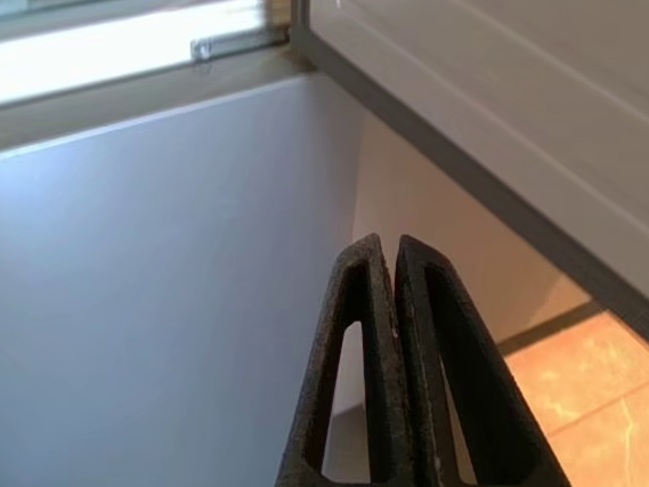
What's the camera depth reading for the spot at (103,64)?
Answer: 24.2in
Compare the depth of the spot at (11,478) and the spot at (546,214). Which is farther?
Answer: The spot at (11,478)
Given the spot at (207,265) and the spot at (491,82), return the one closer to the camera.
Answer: The spot at (491,82)
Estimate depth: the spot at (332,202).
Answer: 29.8in
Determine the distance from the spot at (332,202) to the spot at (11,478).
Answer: 17.6in
